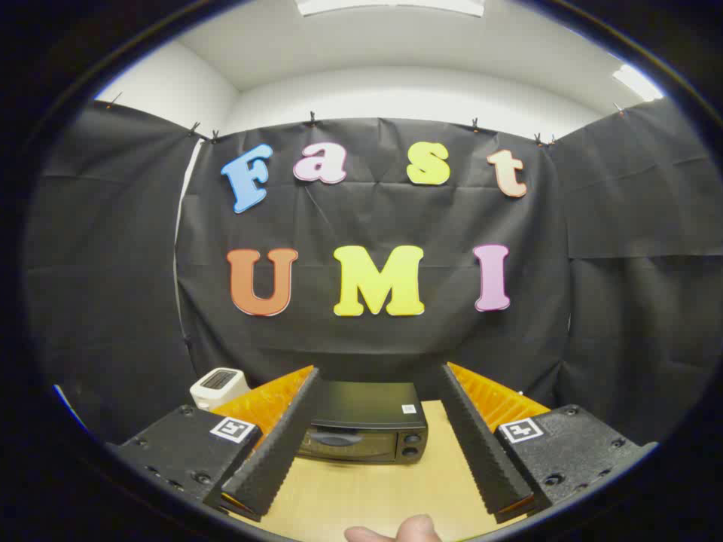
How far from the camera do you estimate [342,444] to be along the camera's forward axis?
0.38 m

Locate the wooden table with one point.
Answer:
(377, 489)

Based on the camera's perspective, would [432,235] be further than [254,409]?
Yes

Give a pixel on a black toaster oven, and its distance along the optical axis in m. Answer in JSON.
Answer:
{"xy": [366, 429], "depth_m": 0.396}

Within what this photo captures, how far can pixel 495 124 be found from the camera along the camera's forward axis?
3.033 feet

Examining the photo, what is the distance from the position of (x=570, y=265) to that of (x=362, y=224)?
3.216 feet

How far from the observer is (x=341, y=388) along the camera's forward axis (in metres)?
0.58

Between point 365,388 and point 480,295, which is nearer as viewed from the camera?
point 365,388

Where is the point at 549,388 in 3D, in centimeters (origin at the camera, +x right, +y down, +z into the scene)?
(90.7, 67.0, 77.5)

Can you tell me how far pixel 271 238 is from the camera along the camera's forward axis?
93.0 centimetres

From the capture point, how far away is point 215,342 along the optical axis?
0.87 m

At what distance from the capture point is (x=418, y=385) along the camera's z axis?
86.5 centimetres

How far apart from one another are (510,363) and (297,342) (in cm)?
90.8

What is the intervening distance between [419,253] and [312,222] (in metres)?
0.44

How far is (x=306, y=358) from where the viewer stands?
882mm

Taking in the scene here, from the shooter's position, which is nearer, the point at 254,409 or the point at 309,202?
the point at 254,409

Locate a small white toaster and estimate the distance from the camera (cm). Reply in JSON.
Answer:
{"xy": [220, 387], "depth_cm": 54.1}

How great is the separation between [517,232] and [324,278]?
82.8 cm

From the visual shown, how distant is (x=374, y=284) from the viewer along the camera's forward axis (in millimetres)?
917

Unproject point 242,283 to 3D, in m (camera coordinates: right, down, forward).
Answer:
(-0.492, 0.056, 0.909)
